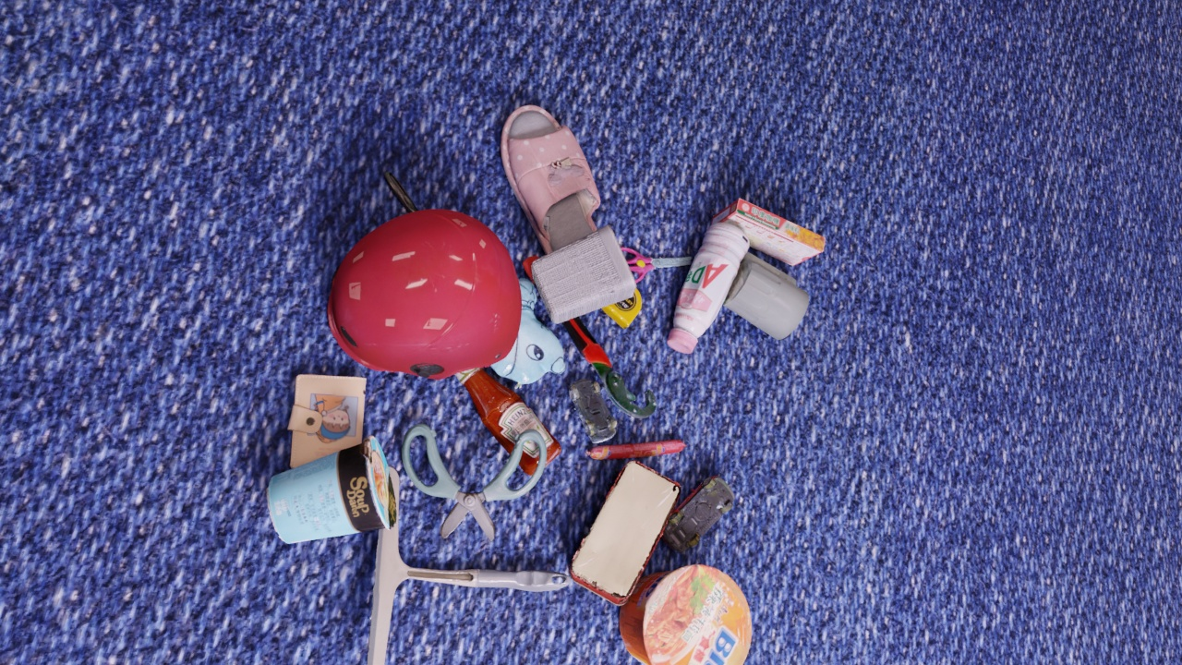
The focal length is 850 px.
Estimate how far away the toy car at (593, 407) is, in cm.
113.8
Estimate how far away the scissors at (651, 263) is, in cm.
123.6
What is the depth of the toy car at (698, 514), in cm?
115.8
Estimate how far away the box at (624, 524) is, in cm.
108.4
